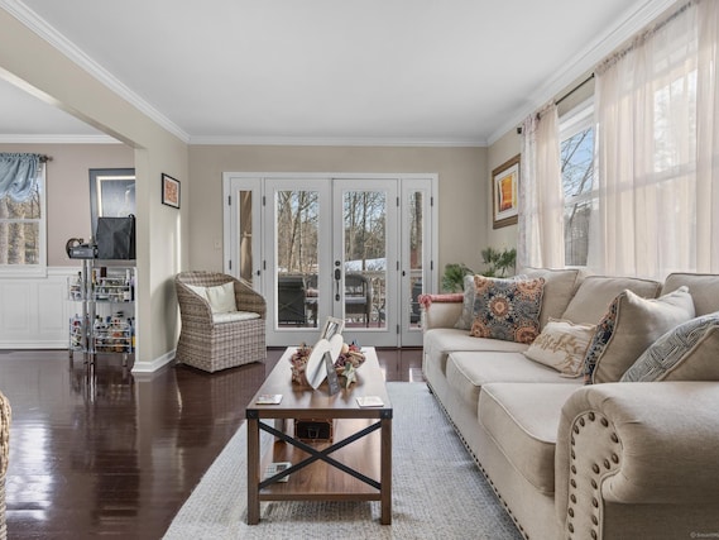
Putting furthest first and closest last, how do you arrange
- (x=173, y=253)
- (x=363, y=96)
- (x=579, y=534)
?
(x=173, y=253), (x=363, y=96), (x=579, y=534)

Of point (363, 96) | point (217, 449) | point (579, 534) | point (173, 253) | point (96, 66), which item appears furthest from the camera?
point (173, 253)

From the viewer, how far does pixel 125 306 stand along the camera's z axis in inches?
189

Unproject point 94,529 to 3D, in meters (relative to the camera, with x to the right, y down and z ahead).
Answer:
(-1.04, 1.02, 1.69)

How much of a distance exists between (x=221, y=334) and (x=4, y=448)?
2.80m

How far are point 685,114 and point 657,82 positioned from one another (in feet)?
0.96

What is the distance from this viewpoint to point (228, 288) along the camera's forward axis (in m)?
4.59

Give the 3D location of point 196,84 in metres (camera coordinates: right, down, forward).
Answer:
(-1.31, -1.50, 3.48)

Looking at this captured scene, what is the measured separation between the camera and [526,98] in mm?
3843

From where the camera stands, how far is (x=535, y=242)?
376 centimetres

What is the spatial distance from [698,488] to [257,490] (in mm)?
1394

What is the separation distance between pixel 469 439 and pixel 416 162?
364 centimetres

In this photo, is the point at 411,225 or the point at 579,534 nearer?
the point at 579,534

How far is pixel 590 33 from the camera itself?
2768 millimetres

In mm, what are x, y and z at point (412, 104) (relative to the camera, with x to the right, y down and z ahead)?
(478, -1497, 3946)

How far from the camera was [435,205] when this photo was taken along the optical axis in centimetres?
512

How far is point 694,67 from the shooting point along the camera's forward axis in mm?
2103

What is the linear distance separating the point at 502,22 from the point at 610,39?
0.73m

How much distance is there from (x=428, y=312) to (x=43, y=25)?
310 cm

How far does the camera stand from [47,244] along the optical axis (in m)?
4.99

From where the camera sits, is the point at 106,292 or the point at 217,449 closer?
the point at 217,449

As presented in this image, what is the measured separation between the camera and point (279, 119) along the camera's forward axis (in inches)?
171

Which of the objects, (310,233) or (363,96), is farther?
(310,233)
